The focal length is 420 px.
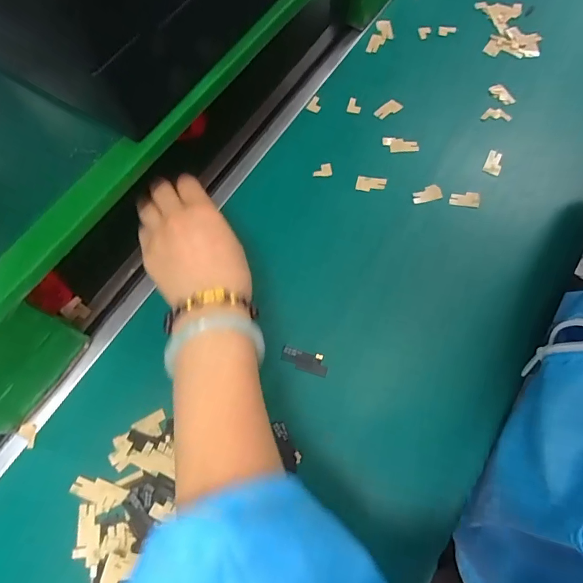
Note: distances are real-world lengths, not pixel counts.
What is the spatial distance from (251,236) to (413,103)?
224 millimetres

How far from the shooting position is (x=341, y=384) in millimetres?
340

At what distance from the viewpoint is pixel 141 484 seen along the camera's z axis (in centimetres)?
31.7

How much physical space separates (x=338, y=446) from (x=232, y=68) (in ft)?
0.99

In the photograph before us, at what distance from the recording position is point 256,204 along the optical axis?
39.5cm

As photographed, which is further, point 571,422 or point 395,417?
point 395,417

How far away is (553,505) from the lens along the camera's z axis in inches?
8.94

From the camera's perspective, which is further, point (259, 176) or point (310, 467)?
point (259, 176)

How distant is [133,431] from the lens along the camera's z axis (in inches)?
13.16

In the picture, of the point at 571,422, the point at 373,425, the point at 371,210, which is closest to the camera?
the point at 571,422

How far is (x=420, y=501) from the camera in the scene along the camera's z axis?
291 mm

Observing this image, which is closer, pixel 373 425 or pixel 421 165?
pixel 373 425

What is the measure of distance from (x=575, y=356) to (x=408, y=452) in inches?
5.43

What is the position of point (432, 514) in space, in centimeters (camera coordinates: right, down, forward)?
(10.2, 15.8, 28.7)

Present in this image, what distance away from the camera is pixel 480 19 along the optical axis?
18.36 inches

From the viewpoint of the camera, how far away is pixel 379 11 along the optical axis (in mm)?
479

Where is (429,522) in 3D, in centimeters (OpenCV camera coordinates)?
(10.0, 16.3, 28.5)

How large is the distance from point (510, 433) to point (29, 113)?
42.6 cm

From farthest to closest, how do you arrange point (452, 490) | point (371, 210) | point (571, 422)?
1. point (371, 210)
2. point (452, 490)
3. point (571, 422)

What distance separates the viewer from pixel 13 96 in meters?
0.34

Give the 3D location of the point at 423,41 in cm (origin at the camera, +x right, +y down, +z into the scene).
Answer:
(15.2, -27.8, 46.5)

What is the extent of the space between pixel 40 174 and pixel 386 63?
14.03 inches

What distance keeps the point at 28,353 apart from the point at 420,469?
29.6cm
